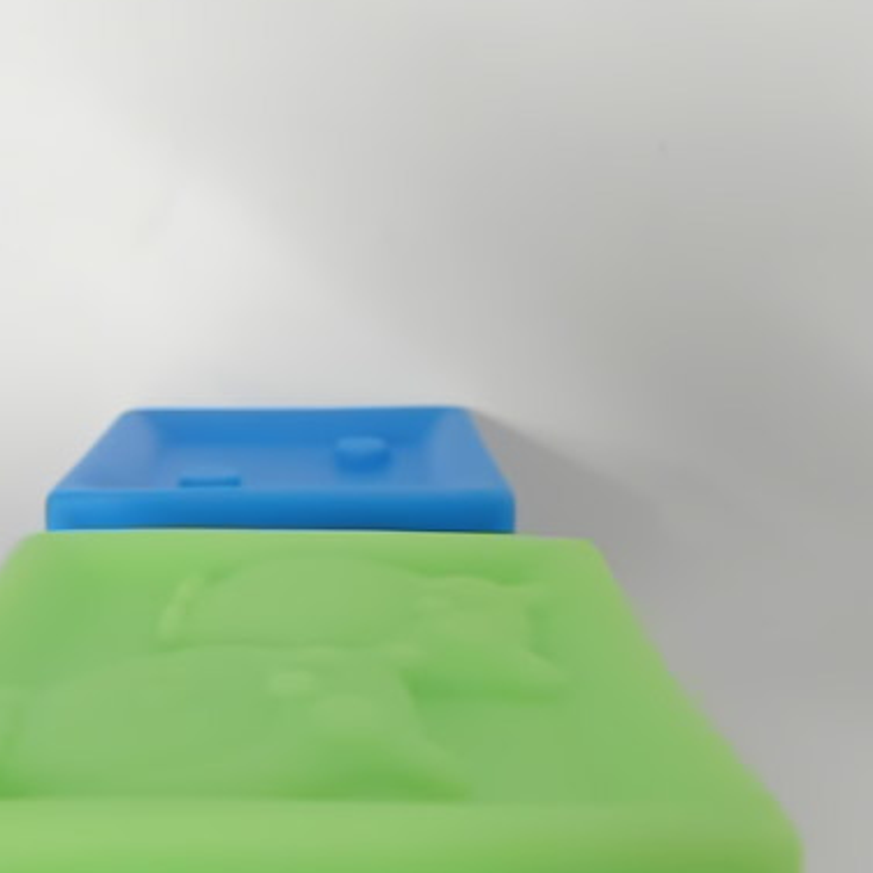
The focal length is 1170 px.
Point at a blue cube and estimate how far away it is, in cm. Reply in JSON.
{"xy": [200, 470], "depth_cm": 14.7}
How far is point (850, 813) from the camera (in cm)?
20.0
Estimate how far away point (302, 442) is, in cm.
16.8
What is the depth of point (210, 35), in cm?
16.7
